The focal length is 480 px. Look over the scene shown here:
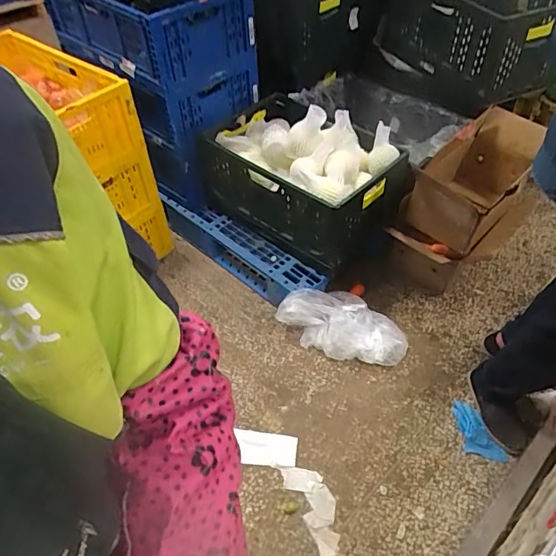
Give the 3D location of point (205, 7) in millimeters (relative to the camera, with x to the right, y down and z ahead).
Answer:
(-196, -749, 1417)

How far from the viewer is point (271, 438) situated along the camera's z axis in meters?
1.388

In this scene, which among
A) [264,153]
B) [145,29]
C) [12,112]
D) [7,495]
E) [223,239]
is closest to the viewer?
[12,112]

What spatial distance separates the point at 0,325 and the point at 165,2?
1.392 meters

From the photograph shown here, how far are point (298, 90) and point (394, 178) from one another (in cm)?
53.8

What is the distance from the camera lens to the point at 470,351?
1538mm

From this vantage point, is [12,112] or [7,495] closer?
[12,112]

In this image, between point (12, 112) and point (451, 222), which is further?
point (451, 222)

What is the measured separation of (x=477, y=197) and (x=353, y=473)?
3.370 ft

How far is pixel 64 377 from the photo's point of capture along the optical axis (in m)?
0.211

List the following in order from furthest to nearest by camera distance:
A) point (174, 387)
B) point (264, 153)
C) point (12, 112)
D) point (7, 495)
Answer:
point (264, 153), point (174, 387), point (7, 495), point (12, 112)

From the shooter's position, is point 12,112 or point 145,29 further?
point 145,29

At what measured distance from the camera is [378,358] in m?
1.480

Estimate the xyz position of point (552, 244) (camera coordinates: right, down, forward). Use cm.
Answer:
(104.5, -12.7, 178.3)

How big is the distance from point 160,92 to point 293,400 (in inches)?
39.86

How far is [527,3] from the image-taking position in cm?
167.3

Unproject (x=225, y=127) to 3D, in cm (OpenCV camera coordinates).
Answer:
(-16.9, -49.4, 164.7)

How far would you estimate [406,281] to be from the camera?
1.763 metres

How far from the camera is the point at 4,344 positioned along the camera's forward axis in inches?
8.04

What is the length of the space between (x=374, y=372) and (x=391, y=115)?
1.014m

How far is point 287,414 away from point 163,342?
1164 millimetres

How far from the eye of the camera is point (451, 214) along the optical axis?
4.882 feet

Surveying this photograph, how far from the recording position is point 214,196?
1764 millimetres
